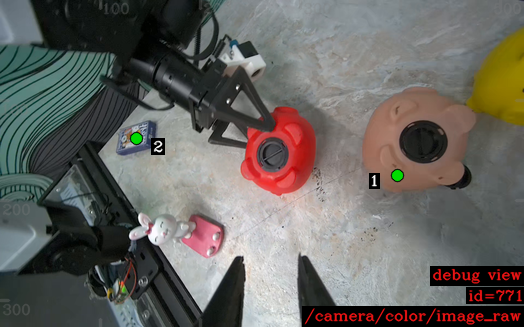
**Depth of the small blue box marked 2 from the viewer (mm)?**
429 millimeters

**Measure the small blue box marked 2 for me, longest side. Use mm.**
99 millimeters

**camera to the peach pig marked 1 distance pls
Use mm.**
210 millimeters

